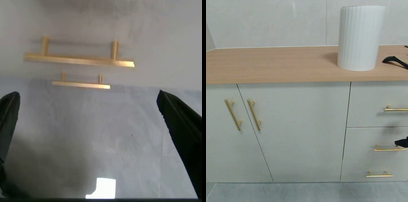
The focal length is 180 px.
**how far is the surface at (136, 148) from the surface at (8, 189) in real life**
about 19.1 inches

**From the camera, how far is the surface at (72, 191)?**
about 25.0 inches

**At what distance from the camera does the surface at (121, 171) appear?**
about 25.5 inches

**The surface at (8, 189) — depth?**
about 24.2 inches

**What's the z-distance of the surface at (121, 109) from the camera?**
about 26.4 inches

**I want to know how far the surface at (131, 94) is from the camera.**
about 26.7 inches

